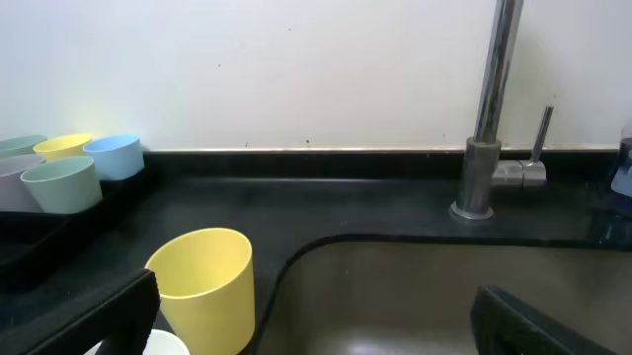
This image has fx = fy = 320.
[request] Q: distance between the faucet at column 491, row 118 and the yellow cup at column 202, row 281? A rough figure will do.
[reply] Approx. 0.32 m.
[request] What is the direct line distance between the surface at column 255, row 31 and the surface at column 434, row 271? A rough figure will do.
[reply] Approx. 0.37 m.
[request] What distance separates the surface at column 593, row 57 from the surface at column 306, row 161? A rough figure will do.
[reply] Approx. 0.39 m.
